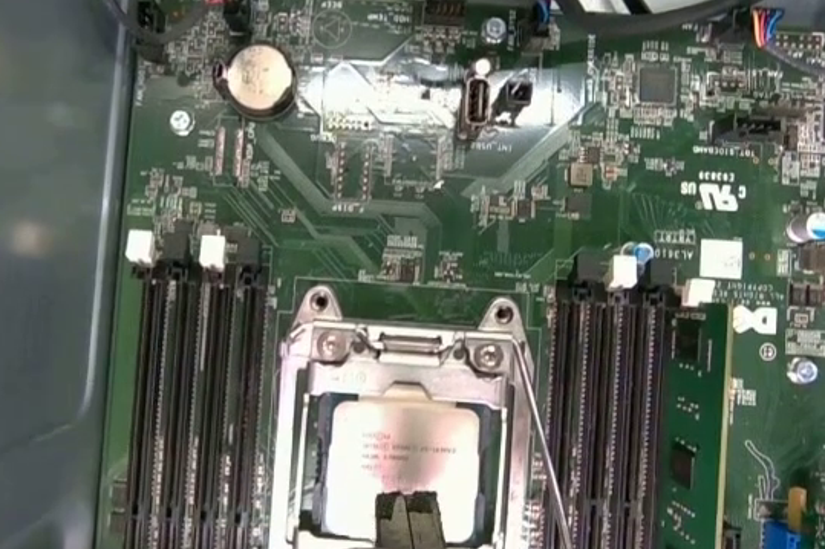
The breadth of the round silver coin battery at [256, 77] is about two centimetres.
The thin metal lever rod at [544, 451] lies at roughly eighteen centimetres from the camera.
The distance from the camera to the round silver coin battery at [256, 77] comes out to eighteen centimetres.
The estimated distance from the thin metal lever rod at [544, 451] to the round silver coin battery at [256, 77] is fourteen centimetres.
